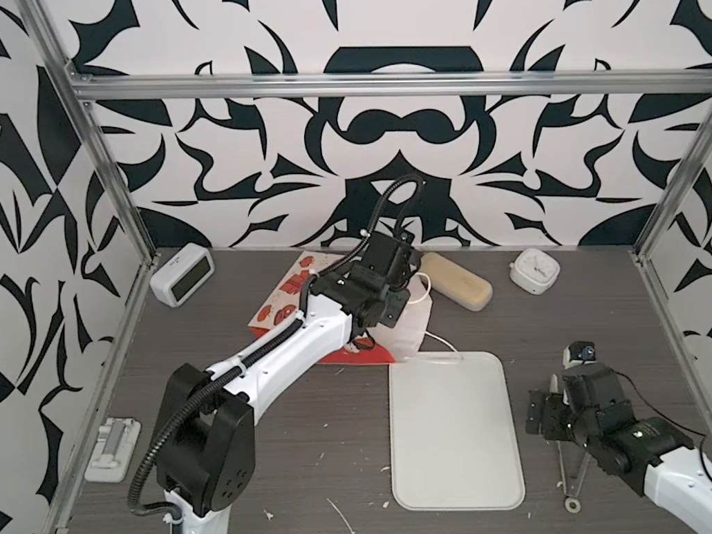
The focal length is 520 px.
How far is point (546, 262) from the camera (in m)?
1.17
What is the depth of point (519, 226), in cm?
124.0
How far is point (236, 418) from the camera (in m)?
0.48
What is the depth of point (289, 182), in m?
1.14
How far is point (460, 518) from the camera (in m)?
0.85
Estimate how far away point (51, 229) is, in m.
0.92
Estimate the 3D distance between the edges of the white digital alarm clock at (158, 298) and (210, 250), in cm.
14.9
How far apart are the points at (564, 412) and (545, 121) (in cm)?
58.6
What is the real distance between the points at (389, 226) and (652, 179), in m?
0.58
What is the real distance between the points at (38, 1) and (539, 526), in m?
1.17
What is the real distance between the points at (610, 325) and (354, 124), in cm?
67.9
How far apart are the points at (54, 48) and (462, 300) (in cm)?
87.5
